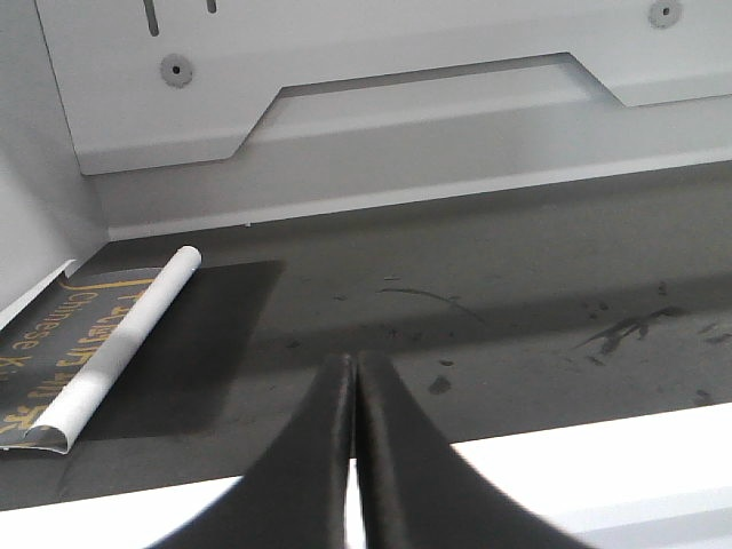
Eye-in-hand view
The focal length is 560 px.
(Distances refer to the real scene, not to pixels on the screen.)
point (718, 229) → point (263, 149) length ... 0.72 m.
far object point (136, 188) vs point (718, 229) ... Point (136, 188).
point (247, 72) camera distance ... 0.96 m.
